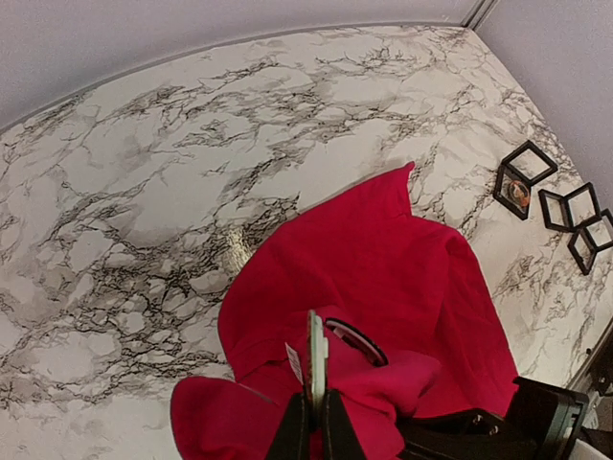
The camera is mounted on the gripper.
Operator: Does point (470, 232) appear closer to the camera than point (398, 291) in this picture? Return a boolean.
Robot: False
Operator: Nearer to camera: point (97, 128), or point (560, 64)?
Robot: point (97, 128)
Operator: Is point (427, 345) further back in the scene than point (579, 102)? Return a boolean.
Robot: False
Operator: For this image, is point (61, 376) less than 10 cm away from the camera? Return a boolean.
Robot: False
